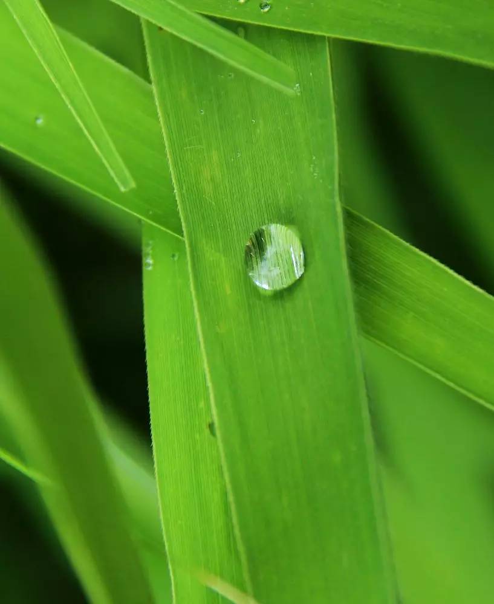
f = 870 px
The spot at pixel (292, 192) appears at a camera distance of 5.0 centimetres.
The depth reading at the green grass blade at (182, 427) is 5.5 centimetres.
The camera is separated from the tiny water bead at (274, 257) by 4.9 centimetres.
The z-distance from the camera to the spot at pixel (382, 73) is 6.8 centimetres.
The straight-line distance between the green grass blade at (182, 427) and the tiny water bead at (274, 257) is 1.3 centimetres.
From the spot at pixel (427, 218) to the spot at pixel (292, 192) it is 2.3 centimetres.
